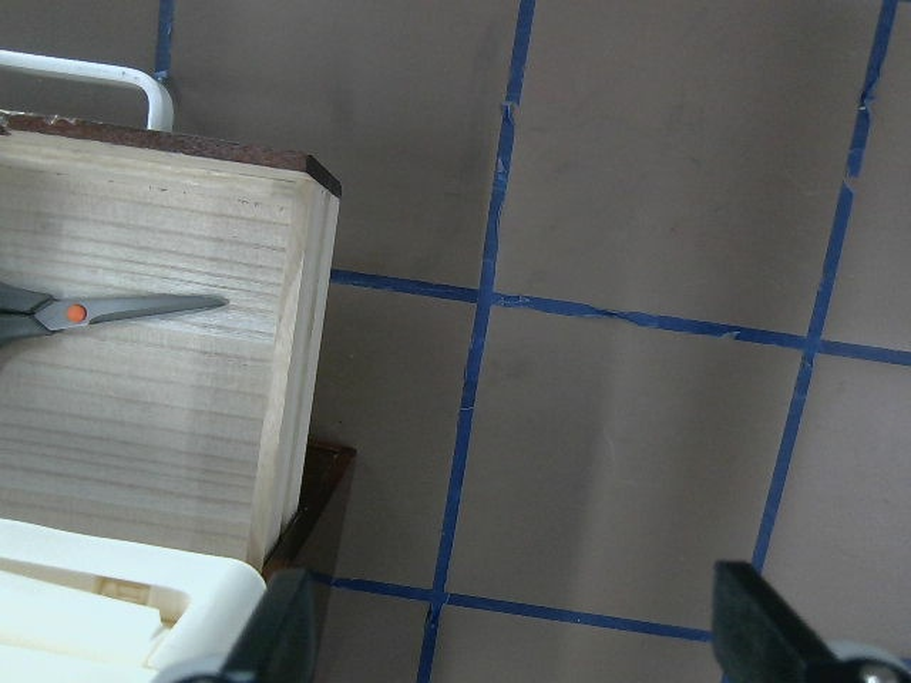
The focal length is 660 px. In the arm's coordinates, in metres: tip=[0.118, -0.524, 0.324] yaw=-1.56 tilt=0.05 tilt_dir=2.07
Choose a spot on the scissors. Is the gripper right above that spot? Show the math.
Scissors: at (30, 313)
Spot straight below the gripper: (494, 368)
Error right in the image ~ -0.259 m
Error up in the image ~ 0.055 m
Image right, in the arm's axes = (cos(yaw), sin(yaw)) = (cos(-1.56), sin(-1.56)) = (0.011, -1.000)
Image up, in the arm's axes = (-sin(yaw), cos(yaw)) = (1.000, 0.011)
Move = error right * image right + error up * image up = -0.259 * (0.011, -1.000) + 0.055 * (1.000, 0.011) = (0.052, 0.260) m
New position = tip + move = (0.118, -0.524) + (0.052, 0.260) = (0.170, -0.264) m
Length of the move = sqrt(0.052**2 + 0.260**2) = 0.265 m
Lined up (within 0.02 m)? 0.265 >= 0.02, so no
